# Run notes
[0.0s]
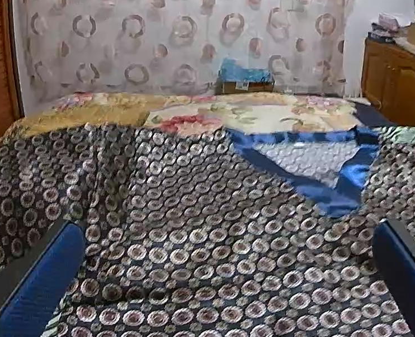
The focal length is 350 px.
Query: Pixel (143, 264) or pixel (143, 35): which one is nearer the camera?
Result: Looks like pixel (143, 264).
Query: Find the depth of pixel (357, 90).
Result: It's 2.3 metres away.
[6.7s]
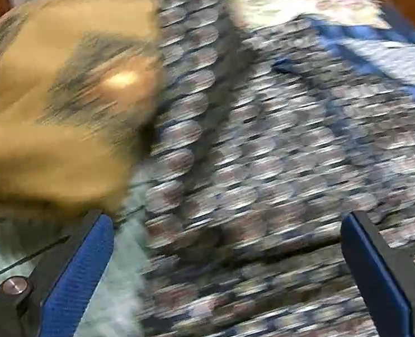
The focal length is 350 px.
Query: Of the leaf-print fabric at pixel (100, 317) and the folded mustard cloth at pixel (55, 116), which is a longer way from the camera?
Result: My answer is the folded mustard cloth.
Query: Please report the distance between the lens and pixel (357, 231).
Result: 0.1 metres from the camera.
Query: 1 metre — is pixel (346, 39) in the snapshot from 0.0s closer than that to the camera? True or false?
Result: false
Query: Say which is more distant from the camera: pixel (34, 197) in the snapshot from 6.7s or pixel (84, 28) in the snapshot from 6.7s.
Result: I think pixel (84, 28) in the snapshot from 6.7s.
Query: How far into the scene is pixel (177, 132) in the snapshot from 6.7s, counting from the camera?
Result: 0.2 metres from the camera.
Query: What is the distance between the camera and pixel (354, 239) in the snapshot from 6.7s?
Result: Around 0.1 metres.
